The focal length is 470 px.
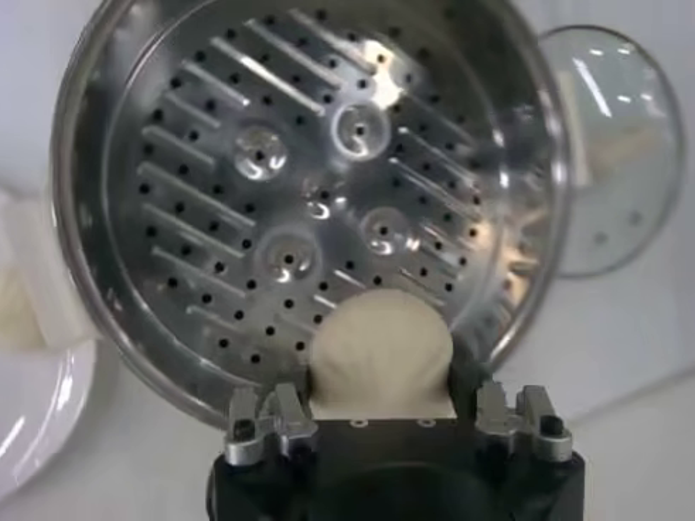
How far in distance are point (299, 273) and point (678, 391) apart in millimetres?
527

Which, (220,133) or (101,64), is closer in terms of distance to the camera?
(101,64)

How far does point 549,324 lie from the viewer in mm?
548

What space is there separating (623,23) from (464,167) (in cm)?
35.8

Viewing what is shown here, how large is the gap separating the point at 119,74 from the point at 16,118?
201 millimetres

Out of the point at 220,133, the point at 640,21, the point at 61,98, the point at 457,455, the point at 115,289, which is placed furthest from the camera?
the point at 640,21

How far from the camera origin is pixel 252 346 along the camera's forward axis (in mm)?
333

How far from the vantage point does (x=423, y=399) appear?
0.21m

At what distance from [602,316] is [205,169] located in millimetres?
497

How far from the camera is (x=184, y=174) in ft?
1.01

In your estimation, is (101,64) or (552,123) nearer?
(101,64)

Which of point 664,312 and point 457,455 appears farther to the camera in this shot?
point 664,312

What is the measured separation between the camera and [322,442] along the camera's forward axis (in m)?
0.15

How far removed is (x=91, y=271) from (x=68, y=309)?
3.2 cm

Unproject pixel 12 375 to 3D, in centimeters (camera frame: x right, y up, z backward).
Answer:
(-30.3, -10.4, -42.4)

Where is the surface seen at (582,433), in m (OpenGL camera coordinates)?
(0.280, -0.207, -0.541)

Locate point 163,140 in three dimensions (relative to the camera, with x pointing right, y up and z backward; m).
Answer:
(-0.118, 0.076, -0.303)

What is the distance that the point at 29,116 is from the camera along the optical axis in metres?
0.41

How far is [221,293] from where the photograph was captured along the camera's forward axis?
0.32 metres

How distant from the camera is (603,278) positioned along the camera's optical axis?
55.7 cm

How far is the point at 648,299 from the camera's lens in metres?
0.58

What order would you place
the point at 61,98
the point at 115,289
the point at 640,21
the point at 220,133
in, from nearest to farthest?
the point at 61,98 < the point at 115,289 < the point at 220,133 < the point at 640,21

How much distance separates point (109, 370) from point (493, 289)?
0.36m
